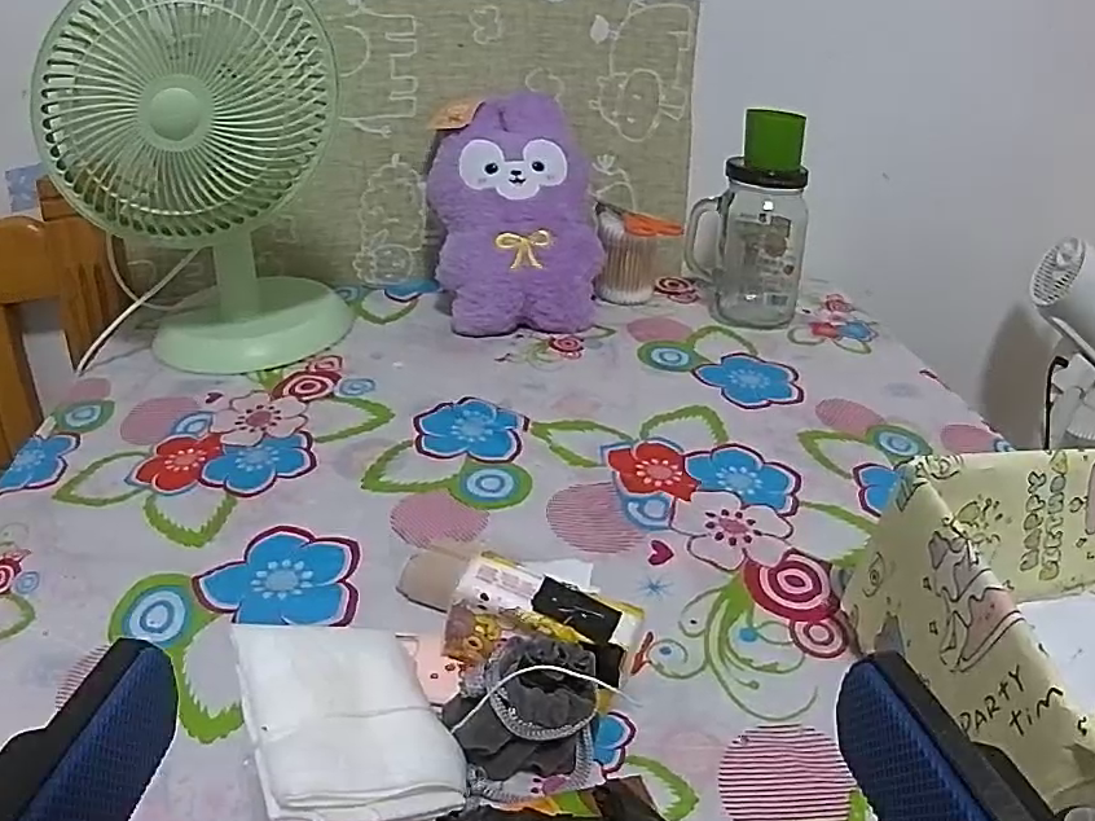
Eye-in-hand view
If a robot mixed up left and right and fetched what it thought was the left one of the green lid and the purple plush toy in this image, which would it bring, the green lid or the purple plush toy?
the green lid

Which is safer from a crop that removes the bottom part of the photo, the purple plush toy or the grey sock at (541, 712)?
the purple plush toy

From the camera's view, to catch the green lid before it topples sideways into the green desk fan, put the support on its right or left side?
left

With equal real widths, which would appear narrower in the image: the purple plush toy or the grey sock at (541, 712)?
the purple plush toy

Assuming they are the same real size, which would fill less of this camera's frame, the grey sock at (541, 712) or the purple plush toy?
the purple plush toy

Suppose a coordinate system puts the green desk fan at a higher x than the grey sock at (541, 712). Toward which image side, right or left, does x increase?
left

